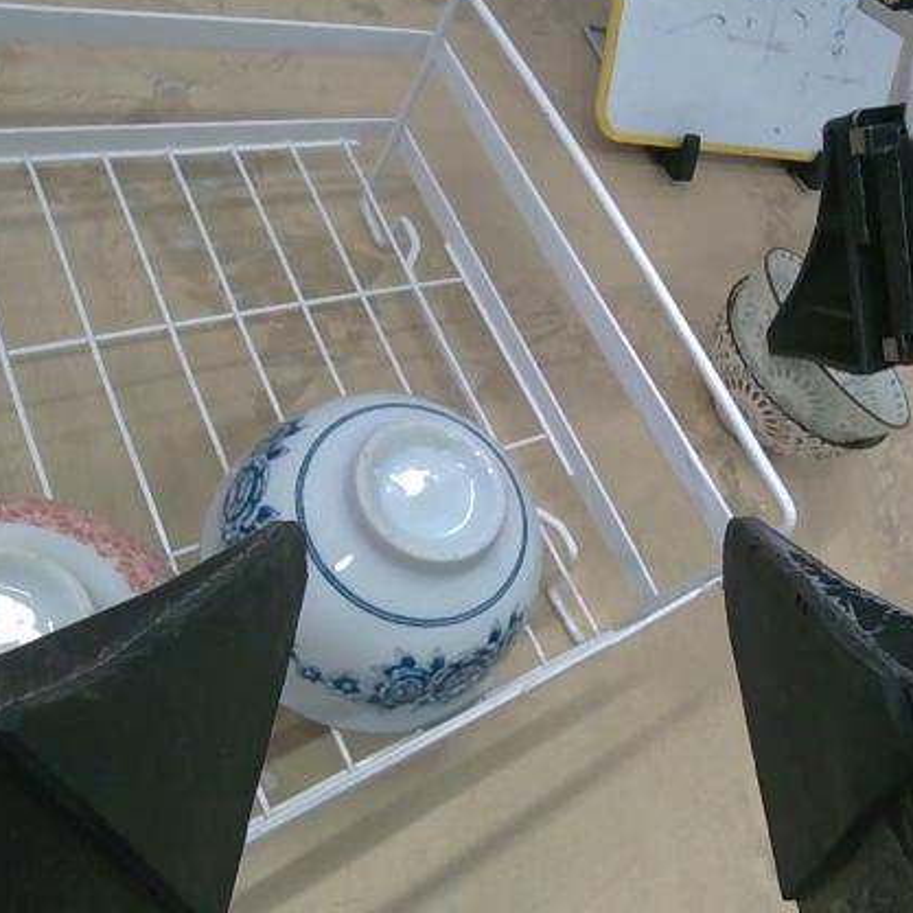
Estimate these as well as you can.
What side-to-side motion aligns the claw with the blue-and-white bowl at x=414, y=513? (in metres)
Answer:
I'd say 0.035 m left.
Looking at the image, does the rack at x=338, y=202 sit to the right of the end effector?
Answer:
No
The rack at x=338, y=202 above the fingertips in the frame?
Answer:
Yes.
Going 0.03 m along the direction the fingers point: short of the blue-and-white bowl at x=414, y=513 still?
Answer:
Yes
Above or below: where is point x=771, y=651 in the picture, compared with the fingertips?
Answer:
In the picture, point x=771, y=651 is below the fingertips.
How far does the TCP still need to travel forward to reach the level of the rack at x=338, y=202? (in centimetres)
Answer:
Approx. 29.0 cm.
